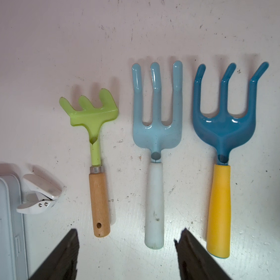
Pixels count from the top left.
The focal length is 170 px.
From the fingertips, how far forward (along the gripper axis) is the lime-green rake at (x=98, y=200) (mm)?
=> 104 millimeters
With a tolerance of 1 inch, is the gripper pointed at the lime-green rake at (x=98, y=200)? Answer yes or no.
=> no
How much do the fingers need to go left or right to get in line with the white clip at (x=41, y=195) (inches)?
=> 4.8 inches left
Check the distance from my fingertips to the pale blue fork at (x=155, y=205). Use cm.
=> 11.8 centimeters
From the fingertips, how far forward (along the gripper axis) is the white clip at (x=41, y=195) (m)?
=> 0.119 meters
